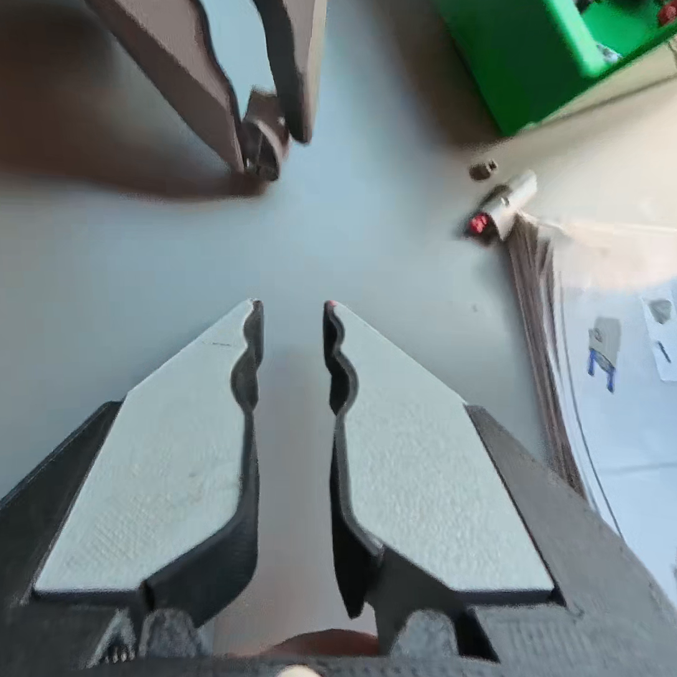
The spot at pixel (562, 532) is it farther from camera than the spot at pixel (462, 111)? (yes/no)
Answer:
no
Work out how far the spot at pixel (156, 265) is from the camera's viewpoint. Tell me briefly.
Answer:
It's roughly 148 mm from the lens.
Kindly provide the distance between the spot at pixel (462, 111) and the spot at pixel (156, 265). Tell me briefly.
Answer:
Straight line: 154 mm.
